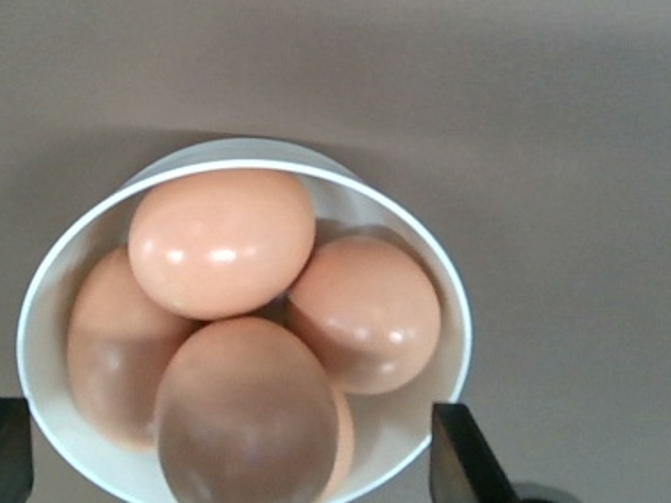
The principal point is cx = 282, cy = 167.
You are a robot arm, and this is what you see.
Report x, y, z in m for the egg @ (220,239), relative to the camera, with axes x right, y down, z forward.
(-0.015, 0.017, 0.164)
